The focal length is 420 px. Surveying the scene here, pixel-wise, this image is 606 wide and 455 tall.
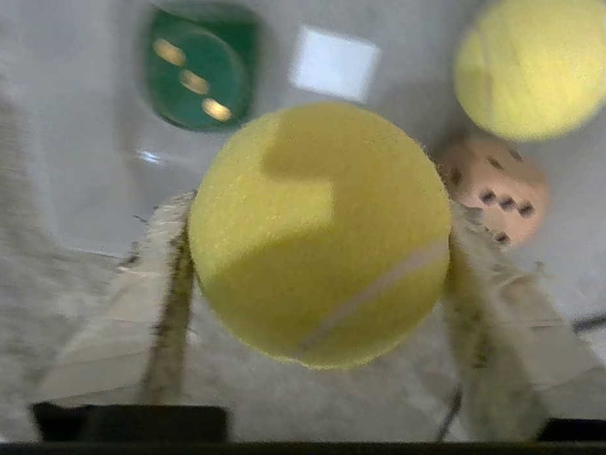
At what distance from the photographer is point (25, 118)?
251 mm

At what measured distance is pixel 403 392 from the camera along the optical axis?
16.08 inches

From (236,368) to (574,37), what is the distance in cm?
34.8

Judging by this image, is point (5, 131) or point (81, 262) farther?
point (81, 262)

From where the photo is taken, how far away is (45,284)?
0.332 m

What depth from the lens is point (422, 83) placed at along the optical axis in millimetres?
240

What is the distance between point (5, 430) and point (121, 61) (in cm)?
48.5

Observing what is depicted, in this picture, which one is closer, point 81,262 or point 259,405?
point 81,262

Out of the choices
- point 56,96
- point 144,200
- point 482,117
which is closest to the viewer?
point 482,117

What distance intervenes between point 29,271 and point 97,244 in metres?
0.071

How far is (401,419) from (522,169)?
31.1 centimetres

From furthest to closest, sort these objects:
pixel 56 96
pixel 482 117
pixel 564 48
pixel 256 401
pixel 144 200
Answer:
pixel 256 401 > pixel 144 200 > pixel 56 96 > pixel 482 117 > pixel 564 48

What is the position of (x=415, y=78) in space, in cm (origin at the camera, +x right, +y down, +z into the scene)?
(6.2, -8.4, 23.8)

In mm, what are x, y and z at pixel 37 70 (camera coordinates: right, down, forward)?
(-157, -92, 236)

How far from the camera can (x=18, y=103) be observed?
0.807 ft

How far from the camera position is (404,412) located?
428 millimetres

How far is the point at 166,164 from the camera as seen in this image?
26.9 cm

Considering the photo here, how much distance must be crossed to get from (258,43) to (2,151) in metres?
0.200

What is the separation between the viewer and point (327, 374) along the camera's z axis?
394 millimetres

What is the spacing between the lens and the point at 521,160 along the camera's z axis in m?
0.234

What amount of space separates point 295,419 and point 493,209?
324 mm

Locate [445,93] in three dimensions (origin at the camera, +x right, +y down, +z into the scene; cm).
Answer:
(8.0, -7.6, 24.4)

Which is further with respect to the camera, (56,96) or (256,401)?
(256,401)
